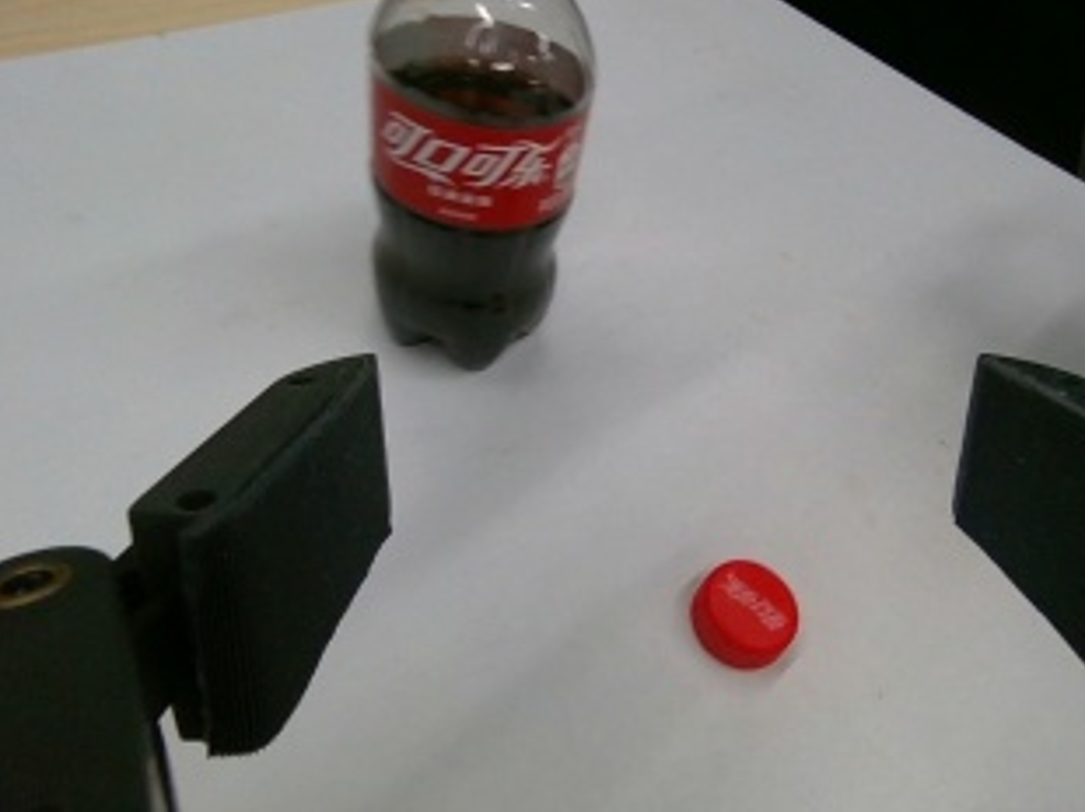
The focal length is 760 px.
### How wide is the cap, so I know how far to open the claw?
30 mm or so.

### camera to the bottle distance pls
I'd estimate 200 mm.

